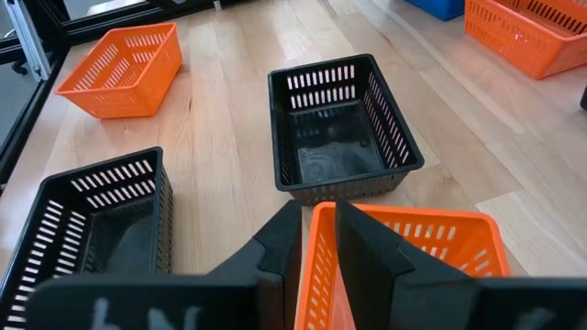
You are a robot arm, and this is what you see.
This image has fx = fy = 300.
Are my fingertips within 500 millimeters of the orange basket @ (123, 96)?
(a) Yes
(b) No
(a)
